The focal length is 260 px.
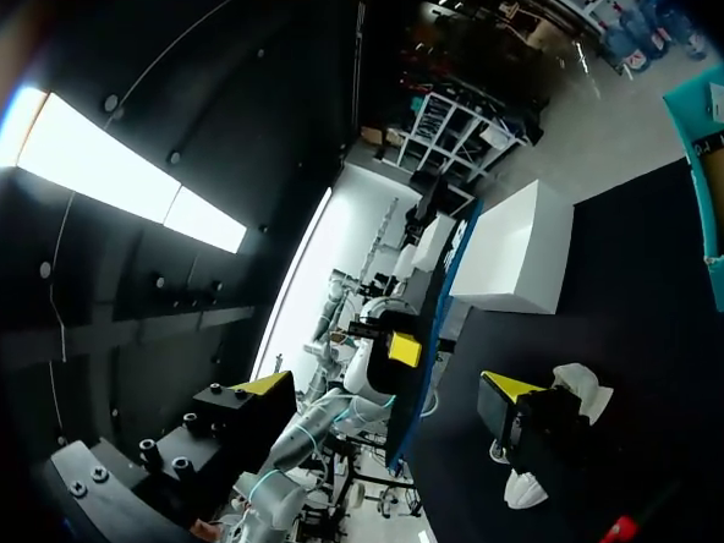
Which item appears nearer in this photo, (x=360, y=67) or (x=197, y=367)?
(x=360, y=67)

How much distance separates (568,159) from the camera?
1.564m

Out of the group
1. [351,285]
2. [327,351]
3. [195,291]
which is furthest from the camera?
[195,291]

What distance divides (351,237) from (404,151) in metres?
1.926

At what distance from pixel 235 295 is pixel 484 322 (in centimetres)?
477.0

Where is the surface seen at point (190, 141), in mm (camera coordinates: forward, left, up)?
(1956, 1800, 1341)

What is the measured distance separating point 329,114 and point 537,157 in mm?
3396

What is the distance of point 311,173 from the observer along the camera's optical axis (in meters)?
4.946

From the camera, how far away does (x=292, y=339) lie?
467.7cm

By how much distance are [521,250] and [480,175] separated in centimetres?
433.4

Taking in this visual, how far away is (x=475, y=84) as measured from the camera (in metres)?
2.466

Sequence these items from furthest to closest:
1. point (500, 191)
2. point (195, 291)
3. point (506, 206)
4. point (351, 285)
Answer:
1. point (195, 291)
2. point (500, 191)
3. point (351, 285)
4. point (506, 206)

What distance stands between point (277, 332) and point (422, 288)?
12.311 feet

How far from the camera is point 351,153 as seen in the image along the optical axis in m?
5.033

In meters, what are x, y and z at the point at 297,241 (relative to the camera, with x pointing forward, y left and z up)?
(4.847, 1.244, 0.581)

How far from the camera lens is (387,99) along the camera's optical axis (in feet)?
9.648

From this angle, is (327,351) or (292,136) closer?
(327,351)

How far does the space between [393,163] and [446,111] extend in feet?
6.844

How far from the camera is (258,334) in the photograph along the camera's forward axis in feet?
15.517

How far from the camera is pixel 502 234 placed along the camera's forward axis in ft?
2.004

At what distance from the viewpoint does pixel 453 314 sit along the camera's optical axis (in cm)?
107.2

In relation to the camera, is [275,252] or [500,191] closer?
[500,191]

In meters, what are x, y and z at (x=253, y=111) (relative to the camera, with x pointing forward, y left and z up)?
(2.652, 1.449, 2.060)
